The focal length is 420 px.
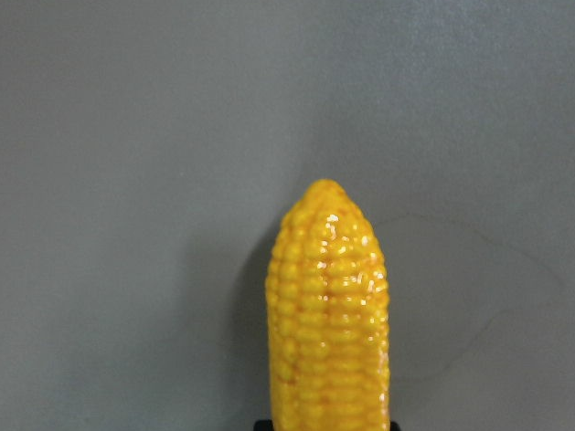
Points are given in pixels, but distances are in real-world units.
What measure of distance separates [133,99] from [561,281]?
177mm

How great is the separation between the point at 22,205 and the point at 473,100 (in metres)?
0.177

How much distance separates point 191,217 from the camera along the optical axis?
0.538 feet

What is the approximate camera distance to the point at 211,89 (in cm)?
15.7

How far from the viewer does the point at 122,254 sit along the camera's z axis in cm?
16.7

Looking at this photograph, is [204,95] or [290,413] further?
[204,95]

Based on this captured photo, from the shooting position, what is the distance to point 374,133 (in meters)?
0.157

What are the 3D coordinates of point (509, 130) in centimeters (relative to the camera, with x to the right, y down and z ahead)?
(8.2, -3.2, 15.5)

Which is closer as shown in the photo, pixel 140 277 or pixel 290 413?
pixel 290 413

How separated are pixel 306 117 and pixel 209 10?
0.172 feet

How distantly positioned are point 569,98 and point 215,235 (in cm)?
14.1

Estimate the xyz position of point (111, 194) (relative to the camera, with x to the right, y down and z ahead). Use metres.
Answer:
(-0.068, -0.008, 0.164)

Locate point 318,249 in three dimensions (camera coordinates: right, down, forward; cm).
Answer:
(0.9, 1.0, 12.4)

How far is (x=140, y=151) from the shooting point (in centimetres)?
16.2

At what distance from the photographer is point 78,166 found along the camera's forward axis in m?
0.163

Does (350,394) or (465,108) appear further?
(465,108)

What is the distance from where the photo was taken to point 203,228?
0.539 ft

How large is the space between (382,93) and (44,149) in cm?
13.1

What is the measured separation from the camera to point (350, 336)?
0.122 metres

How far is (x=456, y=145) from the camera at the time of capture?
0.157 metres

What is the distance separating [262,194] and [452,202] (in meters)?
0.072
